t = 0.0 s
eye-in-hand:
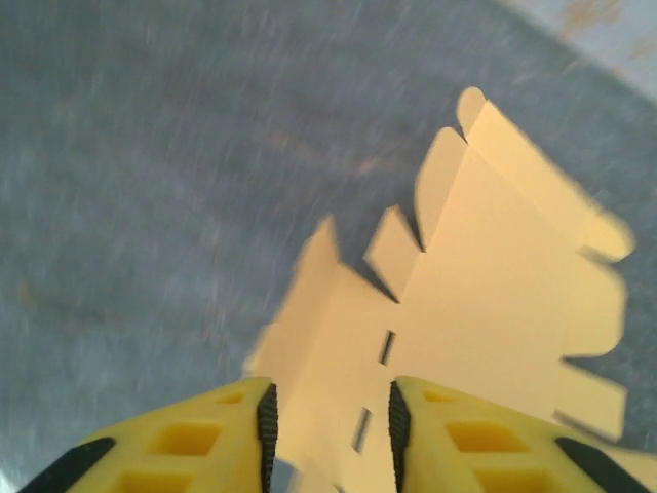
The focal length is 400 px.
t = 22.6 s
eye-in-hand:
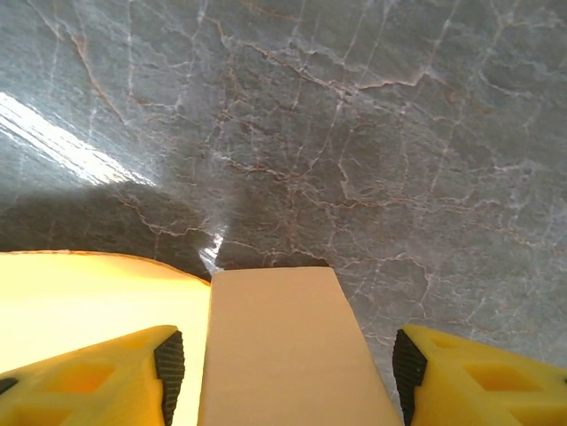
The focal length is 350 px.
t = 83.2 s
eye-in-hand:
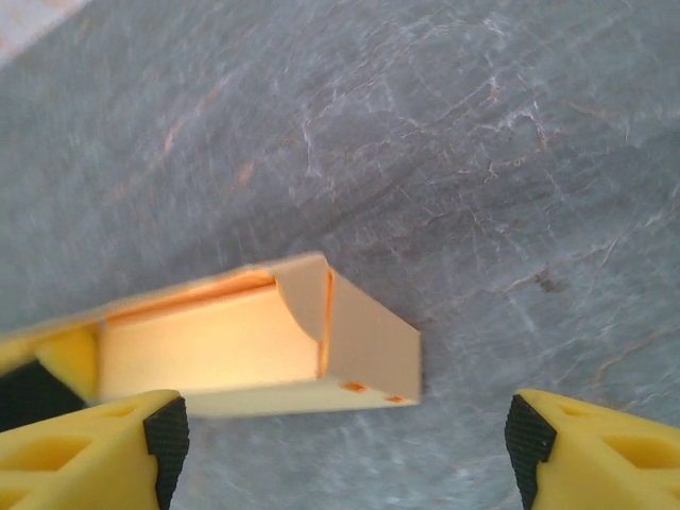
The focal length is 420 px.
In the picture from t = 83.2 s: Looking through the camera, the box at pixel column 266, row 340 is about 0.162 m away.
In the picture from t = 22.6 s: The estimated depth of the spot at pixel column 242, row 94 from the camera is 0.094 m.
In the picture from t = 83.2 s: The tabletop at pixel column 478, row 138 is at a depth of 0.254 m.
